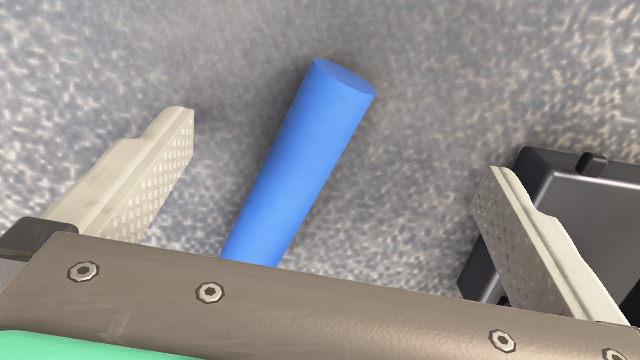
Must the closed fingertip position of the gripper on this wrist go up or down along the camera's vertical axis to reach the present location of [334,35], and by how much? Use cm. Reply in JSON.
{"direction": "up", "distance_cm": 4.6}

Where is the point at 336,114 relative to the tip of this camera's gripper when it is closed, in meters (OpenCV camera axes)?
(-0.001, -0.015, -0.017)

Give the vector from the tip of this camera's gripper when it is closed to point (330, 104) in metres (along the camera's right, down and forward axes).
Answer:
(-0.004, -0.018, -0.018)

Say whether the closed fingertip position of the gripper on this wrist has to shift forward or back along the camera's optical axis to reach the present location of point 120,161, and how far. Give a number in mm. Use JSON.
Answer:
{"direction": "back", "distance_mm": 46}

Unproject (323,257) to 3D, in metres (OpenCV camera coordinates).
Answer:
(0.002, 0.039, 0.213)

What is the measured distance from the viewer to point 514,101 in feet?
0.585

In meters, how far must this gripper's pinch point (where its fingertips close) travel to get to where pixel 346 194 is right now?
0.034

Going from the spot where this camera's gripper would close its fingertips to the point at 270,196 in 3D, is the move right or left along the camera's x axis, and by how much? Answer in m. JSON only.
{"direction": "left", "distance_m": 0.026}

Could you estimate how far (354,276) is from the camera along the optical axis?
221 mm

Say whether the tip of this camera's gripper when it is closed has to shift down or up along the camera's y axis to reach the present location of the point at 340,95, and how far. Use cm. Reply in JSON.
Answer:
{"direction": "up", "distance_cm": 2.1}

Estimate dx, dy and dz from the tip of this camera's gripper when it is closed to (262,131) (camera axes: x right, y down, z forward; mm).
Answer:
(-31, -12, 12)

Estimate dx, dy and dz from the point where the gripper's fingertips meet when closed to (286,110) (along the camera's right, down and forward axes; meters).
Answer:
(-0.021, -0.020, 0.008)

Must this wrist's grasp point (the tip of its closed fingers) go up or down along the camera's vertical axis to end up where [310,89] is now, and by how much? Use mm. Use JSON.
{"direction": "up", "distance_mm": 24}

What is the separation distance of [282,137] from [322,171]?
0.020 metres

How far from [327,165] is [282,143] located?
19 millimetres

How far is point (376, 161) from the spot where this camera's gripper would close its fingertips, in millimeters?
29

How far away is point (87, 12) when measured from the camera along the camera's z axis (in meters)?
0.149

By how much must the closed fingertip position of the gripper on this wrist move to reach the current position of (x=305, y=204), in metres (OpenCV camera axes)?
(-0.013, 0.017, 0.004)

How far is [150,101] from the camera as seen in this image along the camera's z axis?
0.167 metres

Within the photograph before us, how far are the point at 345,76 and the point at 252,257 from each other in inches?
3.23
